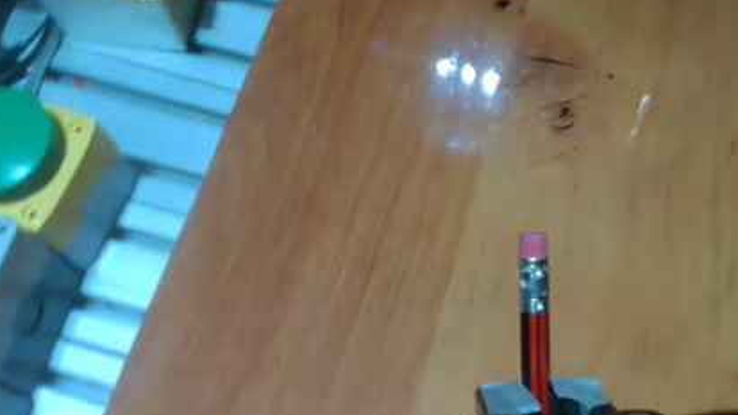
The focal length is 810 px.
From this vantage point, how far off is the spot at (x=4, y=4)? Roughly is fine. The distance between the lens and the spot at (x=4, y=4) is 55 centimeters.
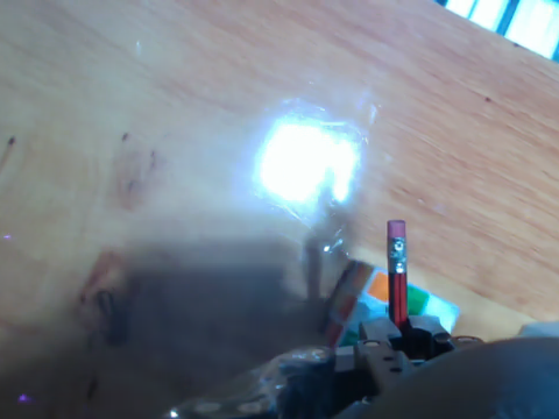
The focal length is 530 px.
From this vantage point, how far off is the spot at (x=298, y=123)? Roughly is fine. The distance between the lens and the spot at (x=298, y=123) is 34 centimeters.
